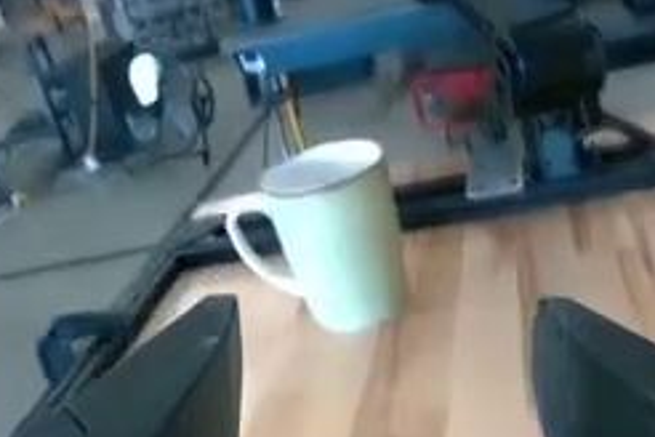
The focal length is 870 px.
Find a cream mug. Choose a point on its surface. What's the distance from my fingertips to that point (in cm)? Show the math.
Where the fingertips would meet: at (391, 335), depth ≈ 11.0 cm
Cream mug: at (323, 193), depth ≈ 58.8 cm
Ahead = object depth − fingertip depth = 58.8 − 11.0 = 47.8 cm
Right of the fingertips ≈ -0.2 cm
Down from the fingertips ≈ -1.3 cm
Distance = √(ahead² + right² + down²) = √(47.8² + (-0.2)² + (-1.3)²) = 47.8 cm
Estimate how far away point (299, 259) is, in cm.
62.2
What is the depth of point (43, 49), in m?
4.311
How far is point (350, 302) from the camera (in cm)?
62.5
